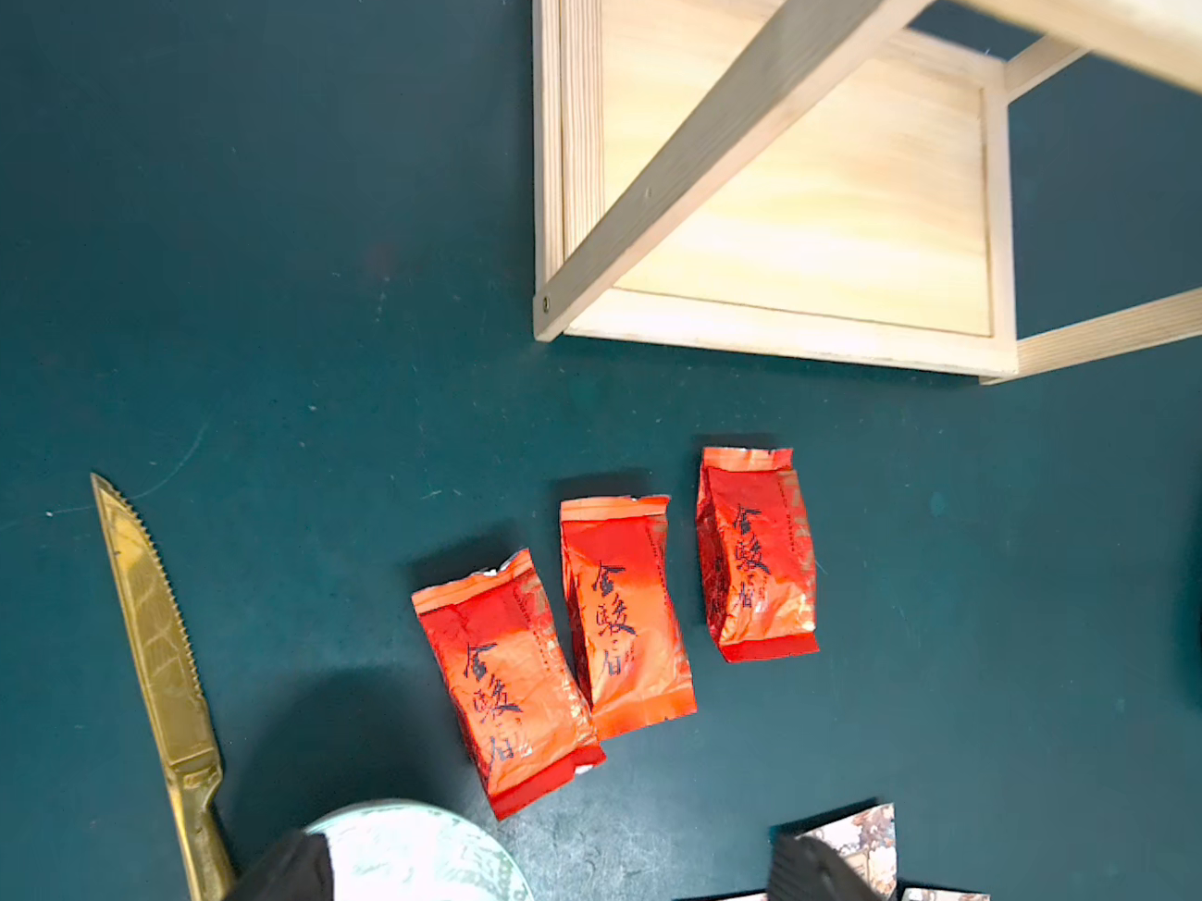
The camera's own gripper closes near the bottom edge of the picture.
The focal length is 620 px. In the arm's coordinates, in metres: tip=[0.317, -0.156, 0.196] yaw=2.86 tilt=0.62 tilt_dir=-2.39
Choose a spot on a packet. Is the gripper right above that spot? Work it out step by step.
Packet: at (486, 614)
Where the gripper would land: (405, 668)
Gap right in the image ≈ 0.031 m
Gap up in the image ≈ 0.022 m
Image right, in the arm's axes = (cos(yaw), sin(yaw)) = (cos(2.86), sin(2.86)) = (-0.961, 0.278)
Image up, in the arm's axes = (-sin(yaw), cos(yaw)) = (-0.278, -0.961)
Move = gap right × image right + gap up × image up = 0.031 × (-0.961, 0.278) + 0.022 × (-0.278, -0.961) = (-0.036, -0.013) m
Goal = tip + move = (0.317, -0.156) + (-0.036, -0.013) = (0.281, -0.169) m
Length of the move = √((-0.036)² + (-0.013)²) = 0.038 m
Lined up (within 0.02 m)? 0.038 ≥ 0.02, so no
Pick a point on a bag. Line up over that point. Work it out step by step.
Bag: at (758, 556)
Where the gripper would land: (405, 668)
Gap right in the image ≈ 0.166 m
Gap up in the image ≈ 0.045 m
Image right, in the arm's axes = (cos(yaw), sin(yaw)) = (cos(2.86), sin(2.86)) = (-0.961, 0.278)
Image up, in the arm's axes = (-sin(yaw), cos(yaw)) = (-0.278, -0.961)
Move = gap right × image right + gap up × image up = 0.166 × (-0.961, 0.278) + 0.045 × (-0.278, -0.961) = (-0.172, 0.003) m
Goal = tip + move = (0.317, -0.156) + (-0.172, 0.003) = (0.145, -0.153) m
Length of the move = √((-0.172)² + 0.003²) = 0.172 m
Lined up before the move (within 0.02 m)? 0.172 ≥ 0.02, so no
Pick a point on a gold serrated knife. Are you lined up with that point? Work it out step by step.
Gold serrated knife: at (147, 602)
Where the gripper would land: (405, 668)
Gap right in the image ≈ -0.098 m
Gap up in the image ≈ 0.030 m
Image right, in the arm's axes = (cos(yaw), sin(yaw)) = (cos(2.86), sin(2.86)) = (-0.961, 0.278)
Image up, in the arm's axes = (-sin(yaw), cos(yaw)) = (-0.278, -0.961)
Move = gap right × image right + gap up × image up = -0.098 × (-0.961, 0.278) + 0.030 × (-0.278, -0.961) = (0.086, -0.056) m
Goal = tip + move = (0.317, -0.156) + (0.086, -0.056) = (0.403, -0.212) m
Length of the move = √(0.086² + (-0.056)²) = 0.103 m
Lined up (within 0.02 m)? 0.103 ≥ 0.02, so no
